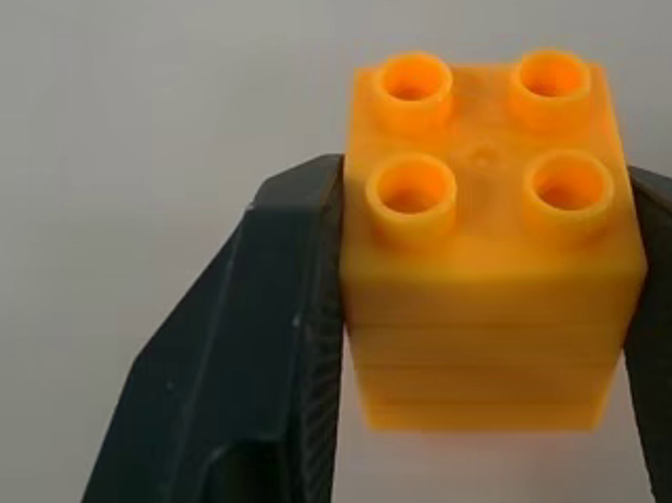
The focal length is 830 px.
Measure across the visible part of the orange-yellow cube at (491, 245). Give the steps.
Real size ≈ 4.4 cm
Opposite edges: (489, 67), (495, 431)
Size in pixels = √((495 − 489)² + (431 − 67)²) = 364 px
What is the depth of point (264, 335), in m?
0.063
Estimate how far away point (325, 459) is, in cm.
7.1
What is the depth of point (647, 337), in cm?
8.4
